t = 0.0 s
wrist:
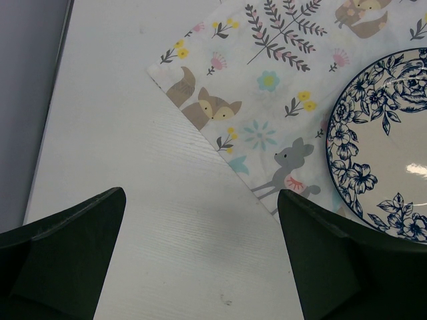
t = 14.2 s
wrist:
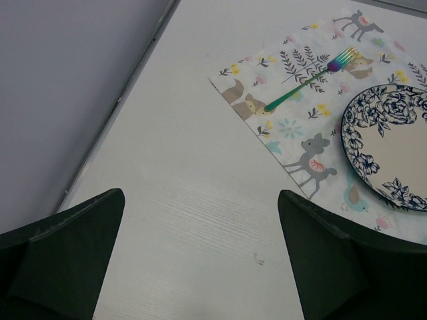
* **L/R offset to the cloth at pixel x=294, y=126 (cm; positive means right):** +14.0
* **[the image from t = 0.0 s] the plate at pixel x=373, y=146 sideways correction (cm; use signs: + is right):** +19.6
